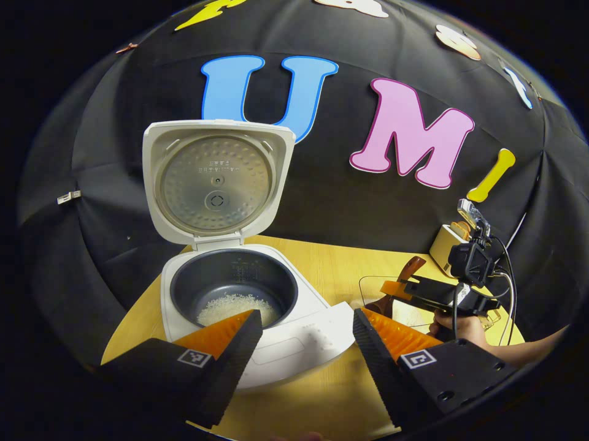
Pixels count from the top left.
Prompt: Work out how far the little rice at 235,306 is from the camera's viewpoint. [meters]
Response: 0.339 meters

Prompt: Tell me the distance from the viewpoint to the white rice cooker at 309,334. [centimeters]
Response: 17.0 centimeters

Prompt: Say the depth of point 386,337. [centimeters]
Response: 8.7 centimeters

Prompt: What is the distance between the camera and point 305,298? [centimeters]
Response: 27.6 centimeters

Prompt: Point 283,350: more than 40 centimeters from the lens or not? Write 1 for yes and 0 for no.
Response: 0

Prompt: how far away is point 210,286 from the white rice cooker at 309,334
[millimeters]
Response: 254 millimeters

